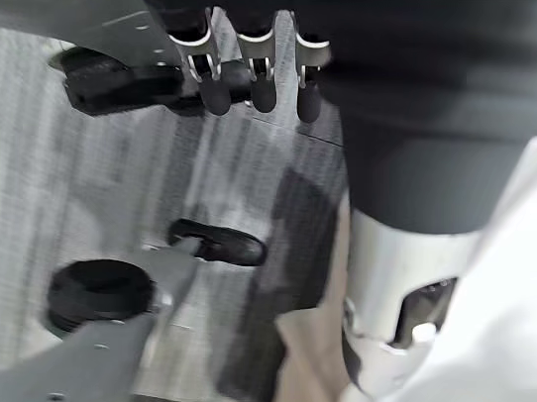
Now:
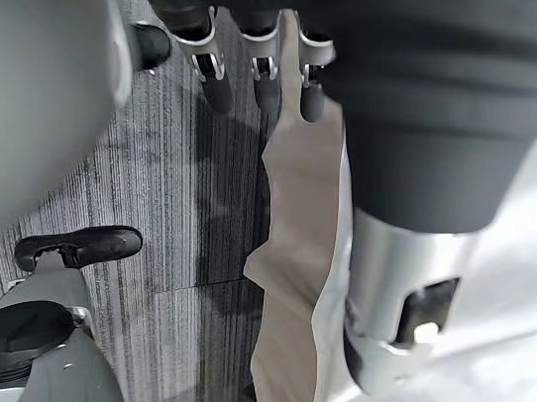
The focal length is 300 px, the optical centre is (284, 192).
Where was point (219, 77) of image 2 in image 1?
on the gripper
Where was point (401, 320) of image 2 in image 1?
on the gripper
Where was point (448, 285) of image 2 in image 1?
on the gripper
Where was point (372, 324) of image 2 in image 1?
on the gripper
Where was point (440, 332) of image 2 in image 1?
on the gripper
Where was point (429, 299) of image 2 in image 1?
on the gripper
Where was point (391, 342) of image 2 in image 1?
on the gripper
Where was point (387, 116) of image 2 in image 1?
on the gripper
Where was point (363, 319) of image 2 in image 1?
on the gripper
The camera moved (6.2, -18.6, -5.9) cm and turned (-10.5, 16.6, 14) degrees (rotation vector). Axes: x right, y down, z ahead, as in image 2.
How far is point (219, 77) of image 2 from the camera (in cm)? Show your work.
Match in image 1: it moves with the camera, so can't triangulate
Depth by eye ~ 14.9 cm
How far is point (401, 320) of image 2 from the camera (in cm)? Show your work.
Match in image 1: it moves with the camera, so can't triangulate
Depth by eye ~ 7.1 cm
